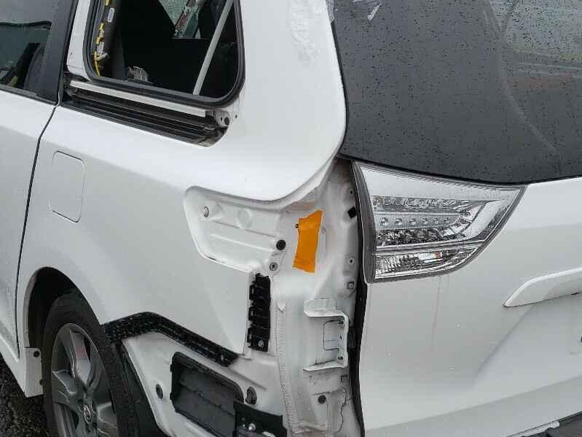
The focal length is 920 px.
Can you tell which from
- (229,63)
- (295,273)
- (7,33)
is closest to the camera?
(295,273)

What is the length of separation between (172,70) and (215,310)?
1.00 m

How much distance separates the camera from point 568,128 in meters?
2.36

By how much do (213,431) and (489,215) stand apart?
2.82ft

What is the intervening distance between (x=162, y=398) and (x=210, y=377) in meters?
0.27

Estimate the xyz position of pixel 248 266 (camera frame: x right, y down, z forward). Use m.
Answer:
(-0.10, 0.11, 2.10)

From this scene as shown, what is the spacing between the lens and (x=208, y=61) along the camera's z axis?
8.60ft

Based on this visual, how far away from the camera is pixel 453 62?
7.39ft

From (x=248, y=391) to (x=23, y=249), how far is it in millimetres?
1336

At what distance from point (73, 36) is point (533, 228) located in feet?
5.54

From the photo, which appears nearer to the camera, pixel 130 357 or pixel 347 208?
pixel 347 208

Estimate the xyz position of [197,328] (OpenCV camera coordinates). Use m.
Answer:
(-0.23, 0.27, 2.25)

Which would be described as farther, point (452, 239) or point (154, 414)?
point (154, 414)

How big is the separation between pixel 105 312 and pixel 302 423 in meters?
0.80

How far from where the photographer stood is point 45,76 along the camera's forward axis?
10.5ft

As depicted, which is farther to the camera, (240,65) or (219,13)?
(219,13)

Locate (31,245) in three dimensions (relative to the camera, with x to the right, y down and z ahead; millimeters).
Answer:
(-868, 91, 3085)

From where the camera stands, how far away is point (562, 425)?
2441 millimetres

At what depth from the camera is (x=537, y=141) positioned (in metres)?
2.28

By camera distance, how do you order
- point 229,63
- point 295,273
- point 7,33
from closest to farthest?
point 295,273
point 229,63
point 7,33

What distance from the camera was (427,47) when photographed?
7.34 feet

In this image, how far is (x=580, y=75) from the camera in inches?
98.5

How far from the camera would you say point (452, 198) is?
2.11 metres
